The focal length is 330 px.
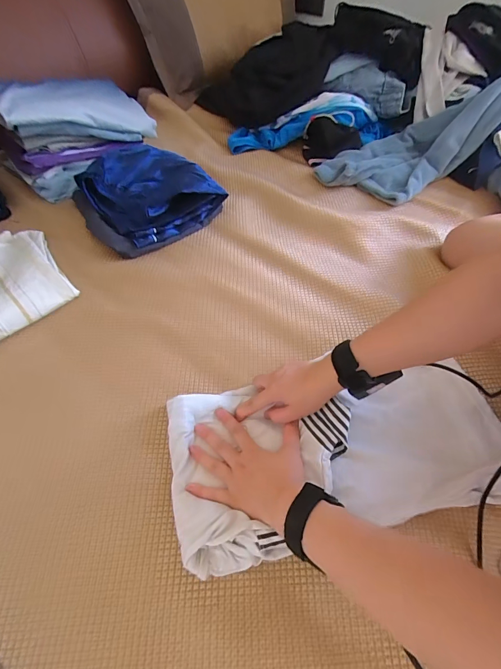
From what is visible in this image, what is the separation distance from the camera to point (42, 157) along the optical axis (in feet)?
2.316

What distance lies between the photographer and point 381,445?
1.384ft

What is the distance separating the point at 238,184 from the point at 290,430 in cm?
59.1

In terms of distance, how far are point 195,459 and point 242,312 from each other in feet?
0.818

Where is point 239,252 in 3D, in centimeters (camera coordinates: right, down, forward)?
(-2.1, -16.0, 65.0)

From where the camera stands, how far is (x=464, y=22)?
2.758 feet

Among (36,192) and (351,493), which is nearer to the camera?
(351,493)

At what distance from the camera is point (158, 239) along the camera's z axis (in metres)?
0.644

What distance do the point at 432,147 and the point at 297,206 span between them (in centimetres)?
35.4

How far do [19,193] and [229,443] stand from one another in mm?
767

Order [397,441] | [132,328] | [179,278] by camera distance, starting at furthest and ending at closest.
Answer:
[179,278]
[132,328]
[397,441]

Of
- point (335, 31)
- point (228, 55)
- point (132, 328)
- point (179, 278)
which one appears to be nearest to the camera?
point (132, 328)

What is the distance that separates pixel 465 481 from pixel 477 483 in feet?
0.058

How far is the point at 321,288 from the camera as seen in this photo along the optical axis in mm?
596

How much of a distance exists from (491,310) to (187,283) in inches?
17.93

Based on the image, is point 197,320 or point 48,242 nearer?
point 197,320

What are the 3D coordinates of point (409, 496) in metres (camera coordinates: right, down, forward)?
(0.181, 0.185, 0.381)

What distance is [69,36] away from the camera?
3.240 ft

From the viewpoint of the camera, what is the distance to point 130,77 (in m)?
1.134

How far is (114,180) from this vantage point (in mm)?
689

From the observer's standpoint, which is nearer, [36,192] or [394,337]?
[394,337]

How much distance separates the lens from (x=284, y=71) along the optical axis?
34.27 inches

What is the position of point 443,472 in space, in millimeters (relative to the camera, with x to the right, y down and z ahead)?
(236, 168, 408)
